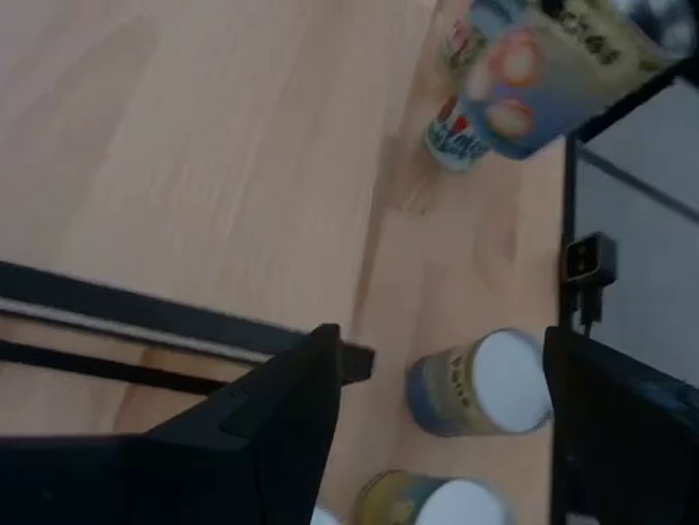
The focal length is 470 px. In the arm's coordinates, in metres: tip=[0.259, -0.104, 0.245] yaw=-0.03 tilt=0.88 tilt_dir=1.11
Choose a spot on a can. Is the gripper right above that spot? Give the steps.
Can: pixel (476, 384)
Spot straight below the gripper: (314, 408)
Gap right in the image ≈ 0.117 m
Gap up in the image ≈ 0.029 m
Image right, in the arm's axes = (cos(yaw), sin(yaw)) = (cos(-0.03), sin(-0.03)) = (1.000, -0.030)
Image up, in the arm's axes = (-sin(yaw), cos(yaw)) = (0.030, 1.000)
Move = gap right · image right + gap up · image up = 0.117 · (1.000, -0.030) + 0.029 · (0.030, 1.000) = (0.118, 0.025) m
Goal = tip + move = (0.259, -0.104) + (0.118, 0.025) = (0.377, -0.079) m
Length of the move = √(0.118² + 0.025²) = 0.121 m
Lined up (within 0.02 m)? 0.121 ≥ 0.02, so no
